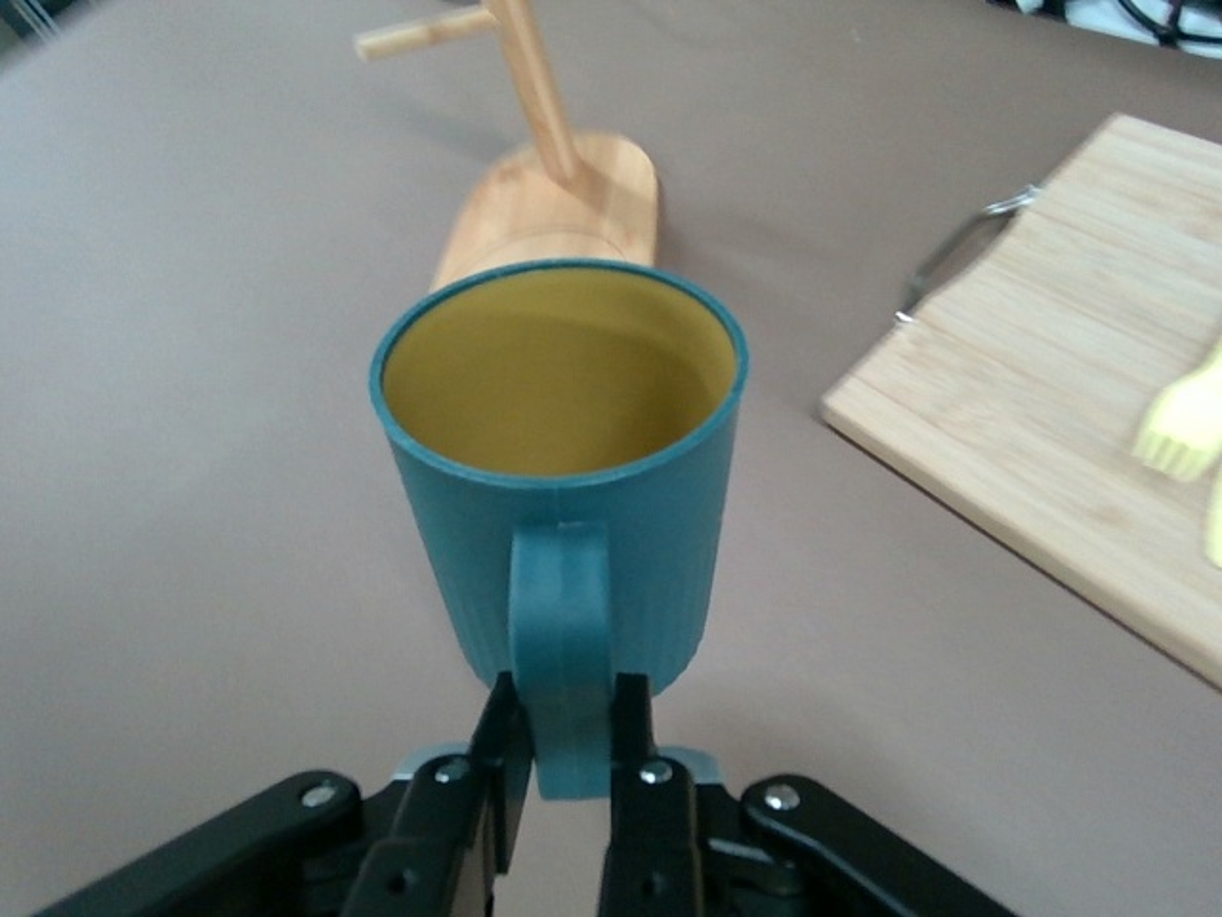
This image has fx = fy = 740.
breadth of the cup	6.9 cm
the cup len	11.1 cm
